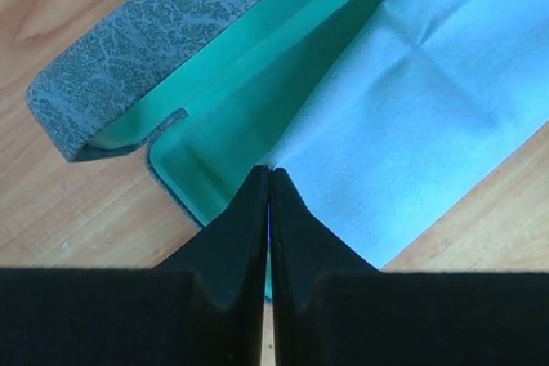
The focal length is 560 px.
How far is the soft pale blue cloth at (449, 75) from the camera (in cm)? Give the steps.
Real size ≈ 6.3 cm
Opposite edges: (384, 2), (515, 149)
Apparent size = √((515 − 384)² + (149 − 2)²) = 197 px
Depth = focal length × real size ÷ apparent size = 560 × 6.3 ÷ 197 = 17.9 cm
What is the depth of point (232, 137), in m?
0.183
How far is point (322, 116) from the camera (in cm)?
17.1
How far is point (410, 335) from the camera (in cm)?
3.1
